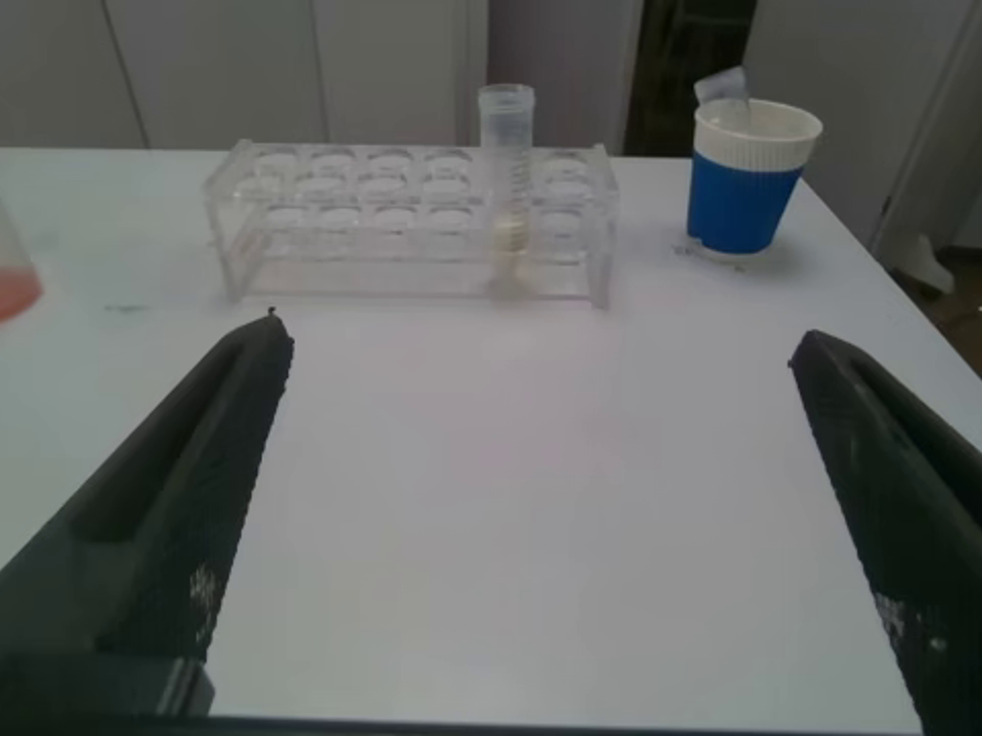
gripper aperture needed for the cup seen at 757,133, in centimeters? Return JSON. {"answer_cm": 6.3}
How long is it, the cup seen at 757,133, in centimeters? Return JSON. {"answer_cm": 10.1}
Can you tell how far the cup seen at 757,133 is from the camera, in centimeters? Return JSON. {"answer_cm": 43.2}
